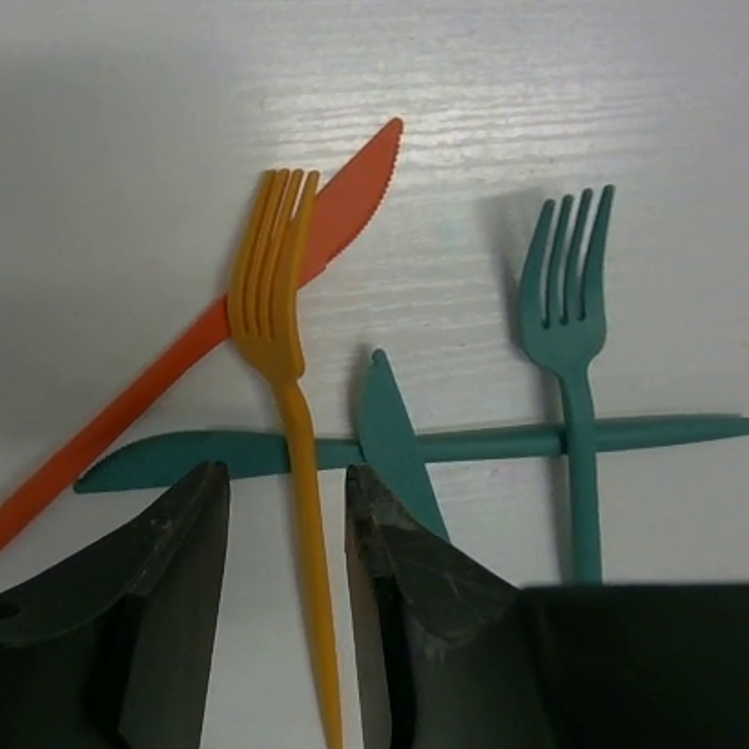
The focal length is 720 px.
Q: For avoiding the teal knife @ (153, 461), which lateral direction is correct for the gripper?
A: right
Q: Left or right: which way does the orange-red knife @ (352, 194) travel to reach the teal knife @ (153, 461) in this shot?
A: left
Q: Please state whether the teal fork @ (558, 299) is down or up from the teal knife @ (153, 461) in the image frame.
A: up
Q: Which horizontal direction in the frame should the gripper slide to get away from the teal fork @ (558, 299)?
A: left
Q: Would going 0.09 m forward take the gripper's fingertips beyond the teal fork @ (558, 299)? Reply YES or NO.
A: YES
